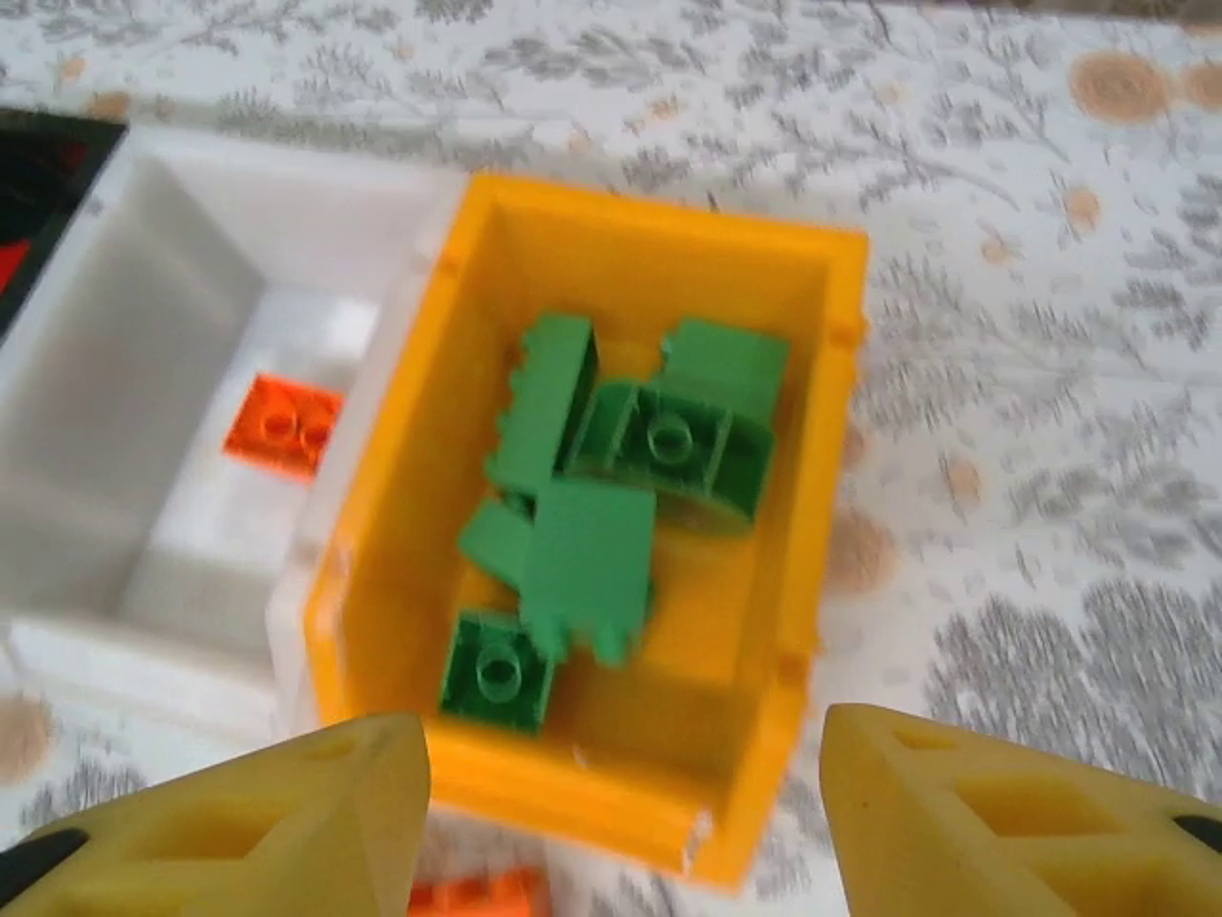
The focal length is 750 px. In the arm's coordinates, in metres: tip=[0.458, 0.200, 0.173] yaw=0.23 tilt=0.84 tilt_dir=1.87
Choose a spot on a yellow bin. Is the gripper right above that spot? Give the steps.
Yellow bin: at (659, 755)
Spot straight below the gripper: (662, 759)
Offset right in the picture ≈ -0.001 m
Offset up in the picture ≈ 0.001 m
Picture right, in the arm's axes = (cos(yaw), sin(yaw)) = (cos(0.23), sin(0.23)) = (0.974, 0.228)
Picture up, in the arm's axes = (-sin(yaw), cos(yaw)) = (-0.228, 0.974)
Move = offset right · picture right + offset up · picture up = -0.001 · (0.974, 0.228) + 0.001 · (-0.228, 0.974) = (-0.001, 0.001) m
New position = tip + move = (0.458, 0.200) + (-0.001, 0.001) = (0.457, 0.201) m
Distance to move = √((-0.001)² + 0.001²) = 0.001 m
Lined up (within 0.02 m)? 0.001 < 0.02, so yes
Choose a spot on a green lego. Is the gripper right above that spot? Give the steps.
Green lego: at (499, 682)
Spot straight below the gripper: (662, 759)
Offset right in the picture ≈ -0.046 m
Offset up in the picture ≈ 0.021 m
Picture right, in the arm's axes = (cos(yaw), sin(yaw)) = (cos(0.23), sin(0.23)) = (0.974, 0.228)
Picture up, in the arm's axes = (-sin(yaw), cos(yaw)) = (-0.228, 0.974)
Move = offset right · picture right + offset up · picture up = -0.046 · (0.974, 0.228) + 0.021 · (-0.228, 0.974) = (-0.050, 0.010) m
New position = tip + move = (0.458, 0.200) + (-0.050, 0.010) = (0.408, 0.210) m
Distance to move = √((-0.050)² + 0.010²) = 0.051 m
Lined up (within 0.02 m)? 0.051 ≥ 0.02, so no
